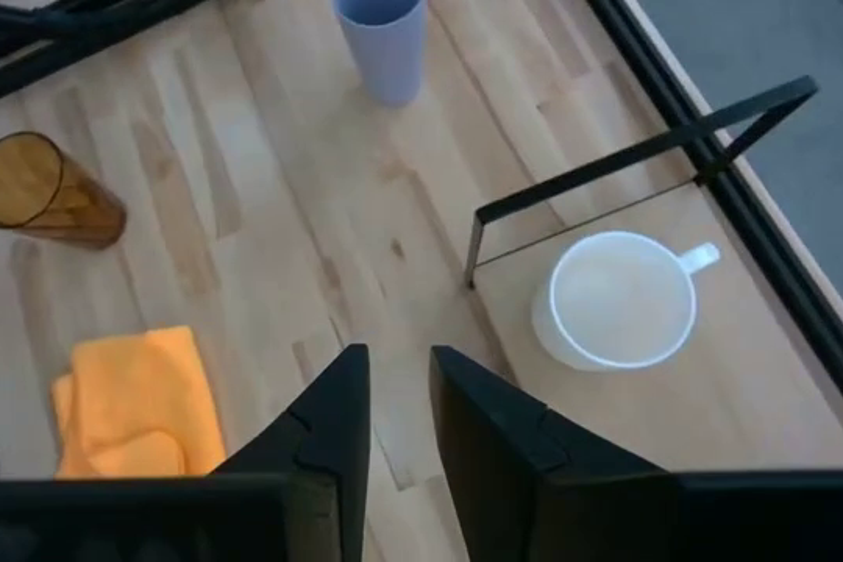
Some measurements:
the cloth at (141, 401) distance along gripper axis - 30.3 centimeters
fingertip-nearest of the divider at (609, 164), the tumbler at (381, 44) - the divider
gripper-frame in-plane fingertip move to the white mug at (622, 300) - right: 17.6 centimeters, down: 8.7 centimeters
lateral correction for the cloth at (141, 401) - left: 21.5 centimeters
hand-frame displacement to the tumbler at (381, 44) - right: 0.4 centimeters, up: 8.9 centimeters, forward: 35.5 centimeters
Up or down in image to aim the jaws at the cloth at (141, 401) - down
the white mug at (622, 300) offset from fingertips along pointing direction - 24.2 centimeters
